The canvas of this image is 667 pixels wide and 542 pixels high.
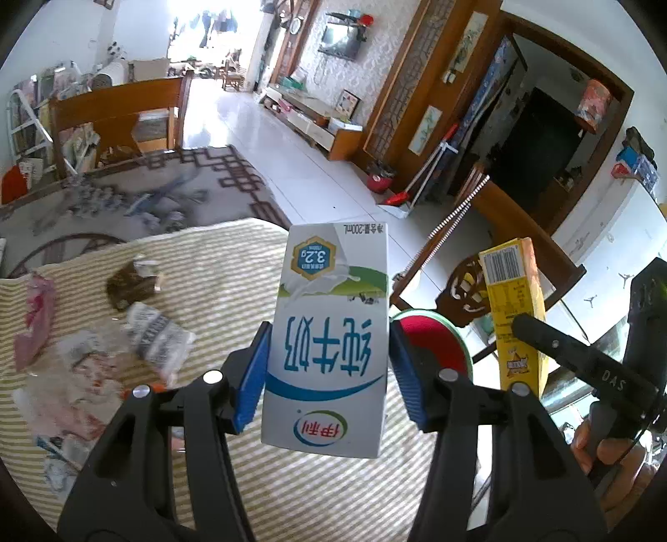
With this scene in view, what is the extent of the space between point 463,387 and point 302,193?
6.482 ft

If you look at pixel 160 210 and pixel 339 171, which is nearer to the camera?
pixel 160 210

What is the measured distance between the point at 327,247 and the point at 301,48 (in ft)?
13.723

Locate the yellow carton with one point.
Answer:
(515,317)

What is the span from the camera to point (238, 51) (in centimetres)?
343.1

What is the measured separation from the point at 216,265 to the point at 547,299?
0.753 metres

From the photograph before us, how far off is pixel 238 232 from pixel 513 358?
1.339 feet

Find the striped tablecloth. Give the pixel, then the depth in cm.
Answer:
[234, 292], 32.8 cm

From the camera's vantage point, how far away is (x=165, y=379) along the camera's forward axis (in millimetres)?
198

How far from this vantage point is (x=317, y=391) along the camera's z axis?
0.097 m

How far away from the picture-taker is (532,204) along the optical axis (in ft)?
8.583

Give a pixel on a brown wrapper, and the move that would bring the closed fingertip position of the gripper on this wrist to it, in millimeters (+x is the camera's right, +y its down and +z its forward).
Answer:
(129, 286), offset (-262, -2, 125)

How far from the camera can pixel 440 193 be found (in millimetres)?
2465

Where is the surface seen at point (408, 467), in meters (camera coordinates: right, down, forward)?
(0.092, 0.251, 0.225)

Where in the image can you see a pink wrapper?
(38, 321)

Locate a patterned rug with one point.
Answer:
(125, 200)

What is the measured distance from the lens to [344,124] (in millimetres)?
2330

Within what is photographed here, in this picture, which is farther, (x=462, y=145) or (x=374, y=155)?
(x=374, y=155)

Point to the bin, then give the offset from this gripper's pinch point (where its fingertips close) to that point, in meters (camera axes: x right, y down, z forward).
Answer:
[434, 338], offset (0.237, 0.144, 0.414)

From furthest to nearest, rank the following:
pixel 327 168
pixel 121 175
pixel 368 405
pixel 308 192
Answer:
pixel 327 168 → pixel 308 192 → pixel 121 175 → pixel 368 405

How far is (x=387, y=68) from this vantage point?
2.014m

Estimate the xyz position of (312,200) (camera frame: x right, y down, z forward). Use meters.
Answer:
(-0.150, -0.457, 1.902)

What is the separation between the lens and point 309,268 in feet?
0.408
